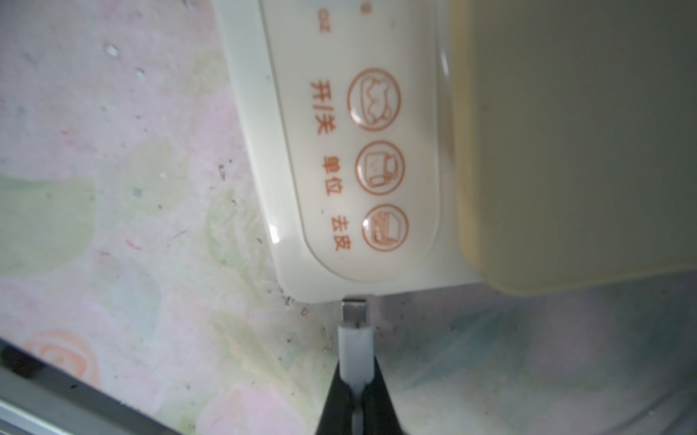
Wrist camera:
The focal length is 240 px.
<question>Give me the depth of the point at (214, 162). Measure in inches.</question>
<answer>3.1 in</answer>
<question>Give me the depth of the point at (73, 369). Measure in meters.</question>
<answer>0.103 m</answer>
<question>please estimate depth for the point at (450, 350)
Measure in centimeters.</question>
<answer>10.2 cm</answer>
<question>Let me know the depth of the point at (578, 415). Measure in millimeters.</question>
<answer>114 mm</answer>
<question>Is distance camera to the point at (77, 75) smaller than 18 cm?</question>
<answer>yes</answer>
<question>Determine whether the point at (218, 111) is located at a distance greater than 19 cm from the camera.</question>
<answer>no</answer>
